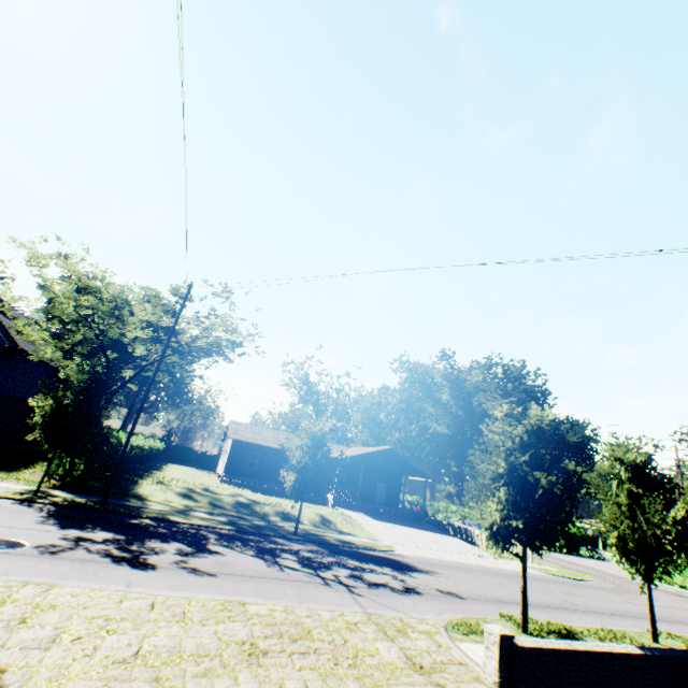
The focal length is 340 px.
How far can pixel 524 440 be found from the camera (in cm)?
1147

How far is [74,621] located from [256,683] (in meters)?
3.50

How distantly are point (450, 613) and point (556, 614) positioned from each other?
593 centimetres

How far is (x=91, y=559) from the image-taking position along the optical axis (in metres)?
9.34

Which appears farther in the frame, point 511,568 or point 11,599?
point 511,568

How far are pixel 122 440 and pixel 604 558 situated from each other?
57.4 m

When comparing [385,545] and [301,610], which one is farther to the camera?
[385,545]

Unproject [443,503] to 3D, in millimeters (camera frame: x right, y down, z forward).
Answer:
(17271, 27728, 59750)

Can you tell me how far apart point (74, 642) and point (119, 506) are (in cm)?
1287

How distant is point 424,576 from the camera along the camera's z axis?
15.3 m

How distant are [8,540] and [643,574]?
2083 centimetres

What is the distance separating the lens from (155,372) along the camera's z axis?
1827cm

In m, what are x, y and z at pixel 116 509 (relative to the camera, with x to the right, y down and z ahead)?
(-10.45, 7.59, 15.81)

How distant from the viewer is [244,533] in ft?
54.8

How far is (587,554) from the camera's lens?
160 ft

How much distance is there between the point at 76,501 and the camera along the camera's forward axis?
1570 cm

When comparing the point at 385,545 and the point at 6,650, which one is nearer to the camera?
the point at 6,650

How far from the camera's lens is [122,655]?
5.54 metres

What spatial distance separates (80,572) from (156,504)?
12.4 meters

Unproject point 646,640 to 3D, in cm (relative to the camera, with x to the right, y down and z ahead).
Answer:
(1064, 1041, 1209)

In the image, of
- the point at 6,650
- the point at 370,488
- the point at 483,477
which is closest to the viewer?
the point at 6,650

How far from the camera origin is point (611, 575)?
97.8 ft

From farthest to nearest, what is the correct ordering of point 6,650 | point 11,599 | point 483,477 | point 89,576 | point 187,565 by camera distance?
1. point 483,477
2. point 187,565
3. point 89,576
4. point 11,599
5. point 6,650
